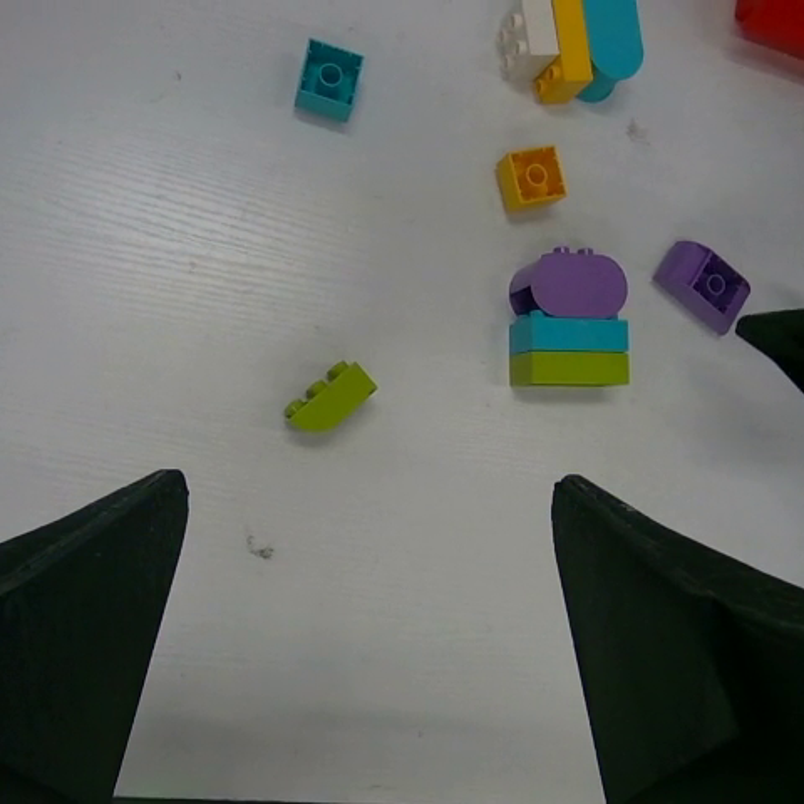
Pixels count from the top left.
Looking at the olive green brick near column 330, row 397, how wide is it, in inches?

1.0 inches

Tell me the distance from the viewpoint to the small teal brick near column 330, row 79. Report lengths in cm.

36.7 centimeters

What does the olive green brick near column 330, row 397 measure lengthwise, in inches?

1.9 inches

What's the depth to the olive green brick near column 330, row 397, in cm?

34.2 centimeters

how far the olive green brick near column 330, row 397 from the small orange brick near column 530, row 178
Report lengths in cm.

18.7 centimeters

